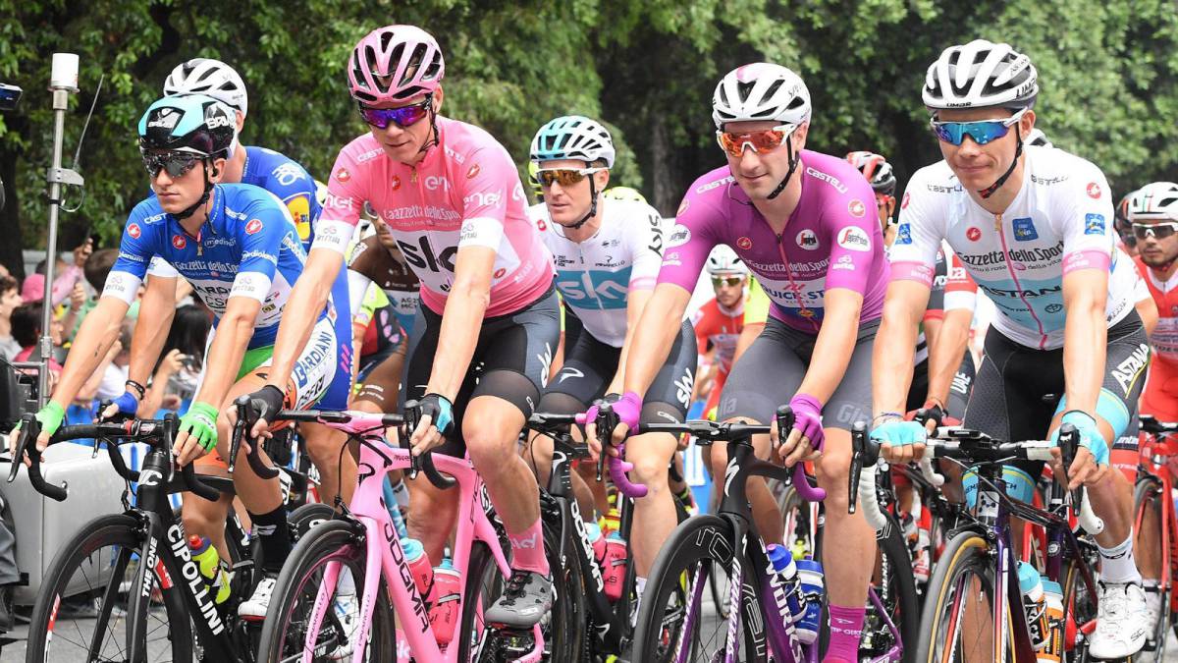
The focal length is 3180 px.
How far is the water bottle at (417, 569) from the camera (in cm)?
1089.1
